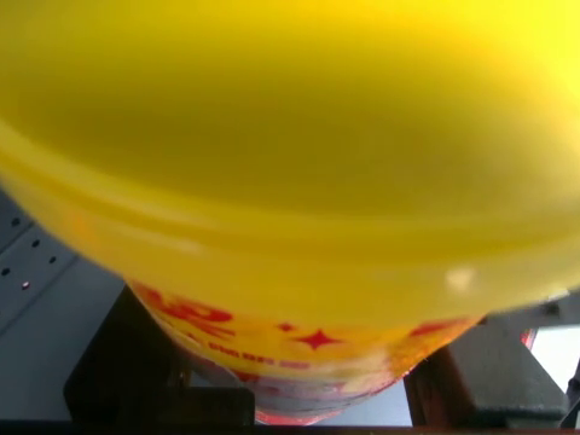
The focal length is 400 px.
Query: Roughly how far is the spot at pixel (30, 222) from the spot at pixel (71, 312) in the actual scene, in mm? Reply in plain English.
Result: The distance from the spot at pixel (30, 222) to the spot at pixel (71, 312) is 71 mm.
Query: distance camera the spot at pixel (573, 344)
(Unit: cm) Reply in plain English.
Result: The spot at pixel (573, 344) is at a depth of 42.1 cm.
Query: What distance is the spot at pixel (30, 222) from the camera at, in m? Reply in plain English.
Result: Relative to the camera, the spot at pixel (30, 222) sits at a depth of 0.242 m.
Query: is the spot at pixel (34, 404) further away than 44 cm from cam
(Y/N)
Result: N
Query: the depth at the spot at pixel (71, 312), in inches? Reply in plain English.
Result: The distance between the lens and the spot at pixel (71, 312) is 10.6 in.
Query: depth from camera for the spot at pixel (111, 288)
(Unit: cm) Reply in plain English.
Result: In camera coordinates, the spot at pixel (111, 288) has a depth of 28.3 cm.
